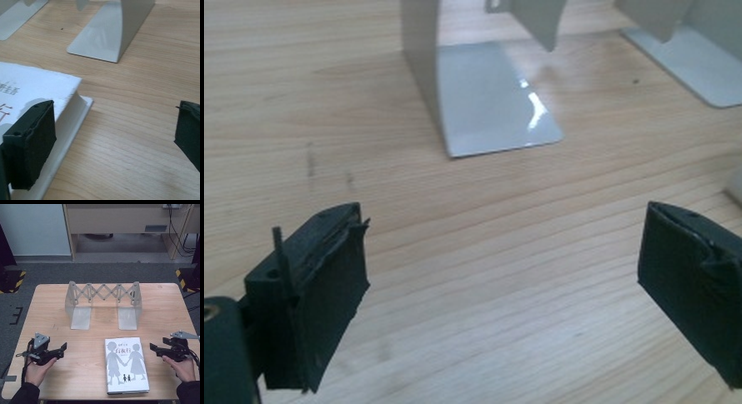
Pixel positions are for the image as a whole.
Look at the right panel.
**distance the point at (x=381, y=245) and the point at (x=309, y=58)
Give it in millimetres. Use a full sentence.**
The vector from the point at (x=381, y=245) to the point at (x=309, y=58) has a length of 185 mm.

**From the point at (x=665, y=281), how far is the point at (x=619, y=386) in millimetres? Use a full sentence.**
The distance from the point at (x=665, y=281) to the point at (x=619, y=386) is 94 mm.

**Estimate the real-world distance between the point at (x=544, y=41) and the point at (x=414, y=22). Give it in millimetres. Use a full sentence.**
The segment joining the point at (x=544, y=41) and the point at (x=414, y=22) has a length of 101 mm.

